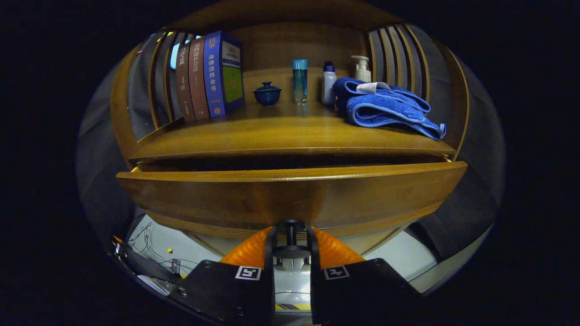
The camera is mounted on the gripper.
Give me the range from the camera to pixel column 192, row 207. Answer: In this image, the depth of pixel column 192, row 207 is roughly 11.4 cm.
Would you say pixel column 352, row 124 lies more than 30 cm from where the camera is? Answer: No
So how far is pixel column 354, row 153 from pixel column 398, row 125? Answer: In the real scene, pixel column 354, row 153 and pixel column 398, row 125 are separated by 12.9 cm, point to point.
Estimate the camera's range to pixel column 354, row 153. Answer: The depth of pixel column 354, row 153 is 12.2 cm.
Compared with pixel column 242, row 100, is pixel column 398, row 125 closer to the camera? Answer: Yes
For pixel column 228, row 119 and pixel column 411, row 173, whose distance to the camera is larger? Answer: Between pixel column 228, row 119 and pixel column 411, row 173, the one lying at greater depth is pixel column 228, row 119.
